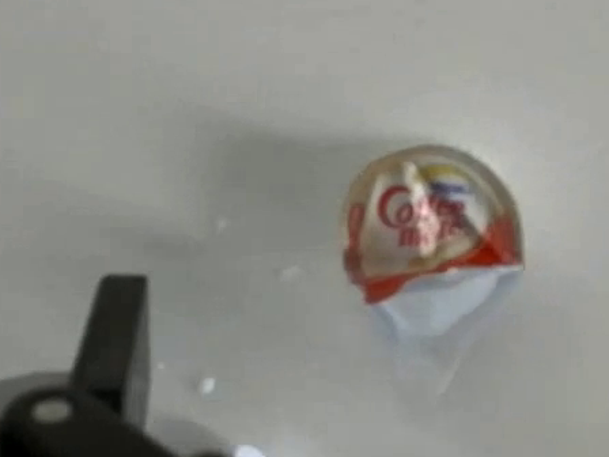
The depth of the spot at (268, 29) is 206 millimetres.
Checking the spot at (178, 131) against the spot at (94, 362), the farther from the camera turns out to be the spot at (178, 131).
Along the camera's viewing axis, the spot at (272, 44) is 206 millimetres out.
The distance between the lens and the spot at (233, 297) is 222 millimetres.
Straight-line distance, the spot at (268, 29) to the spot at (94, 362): 101 millimetres.
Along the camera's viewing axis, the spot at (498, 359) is 215 millimetres out.
